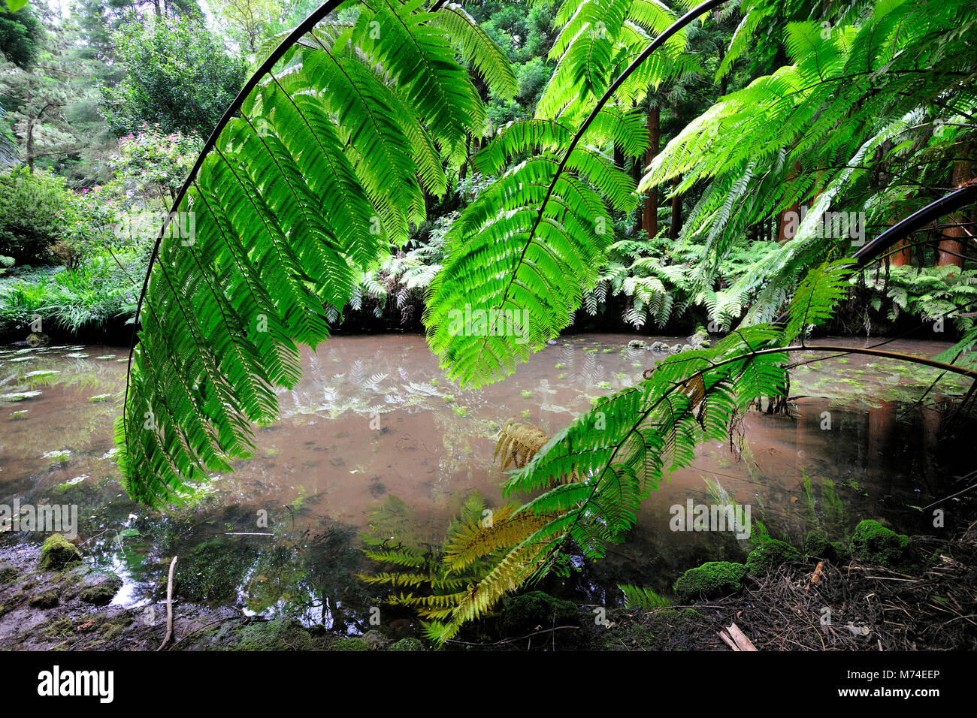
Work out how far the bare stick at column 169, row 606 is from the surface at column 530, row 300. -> 64.4 inches
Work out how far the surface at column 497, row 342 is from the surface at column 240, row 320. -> 20.5 inches
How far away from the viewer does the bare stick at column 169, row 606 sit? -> 68.0 inches
